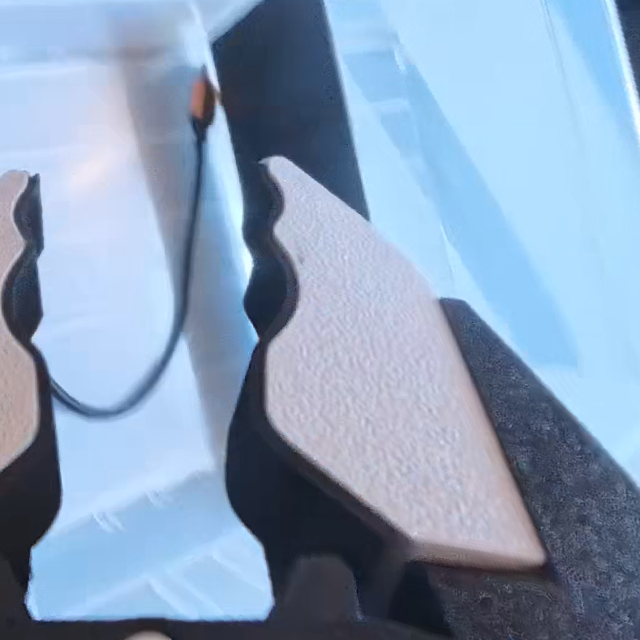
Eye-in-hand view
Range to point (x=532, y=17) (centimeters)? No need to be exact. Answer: 32 centimeters
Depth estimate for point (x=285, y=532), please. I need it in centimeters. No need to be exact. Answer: 8 centimeters
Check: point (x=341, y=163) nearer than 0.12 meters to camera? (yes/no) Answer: No
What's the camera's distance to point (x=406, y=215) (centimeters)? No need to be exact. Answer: 37 centimeters
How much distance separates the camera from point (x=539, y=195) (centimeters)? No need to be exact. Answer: 35 centimeters
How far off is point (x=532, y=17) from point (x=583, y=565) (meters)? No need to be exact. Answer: 0.30 meters
